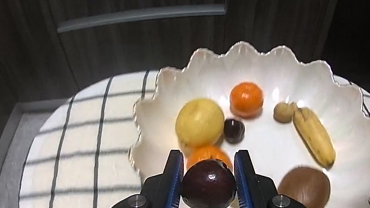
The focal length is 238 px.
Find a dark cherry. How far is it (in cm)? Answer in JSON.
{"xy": [233, 131], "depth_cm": 27.8}
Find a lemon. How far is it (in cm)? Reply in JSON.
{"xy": [199, 122], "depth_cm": 24.9}
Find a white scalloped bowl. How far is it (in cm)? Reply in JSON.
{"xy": [346, 105], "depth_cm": 27.9}
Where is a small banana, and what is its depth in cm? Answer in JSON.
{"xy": [313, 137], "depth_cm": 26.8}
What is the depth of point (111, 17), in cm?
70.3
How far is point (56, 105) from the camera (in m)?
0.92
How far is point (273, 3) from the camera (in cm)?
74.3
